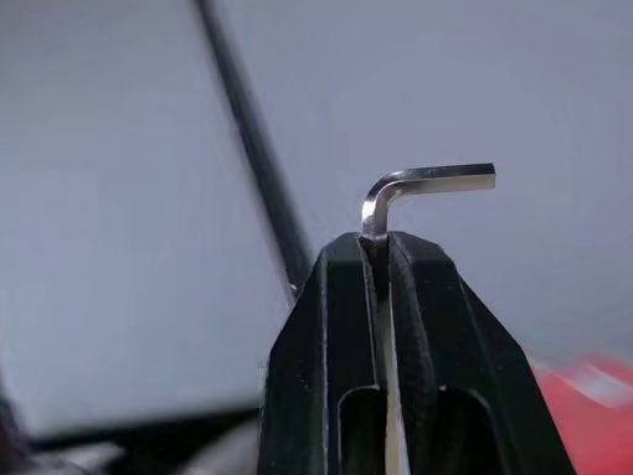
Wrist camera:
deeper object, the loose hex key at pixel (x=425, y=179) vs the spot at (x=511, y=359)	loose hex key at pixel (x=425, y=179)
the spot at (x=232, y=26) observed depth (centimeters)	87
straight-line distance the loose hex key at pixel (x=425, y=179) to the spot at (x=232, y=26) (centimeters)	87
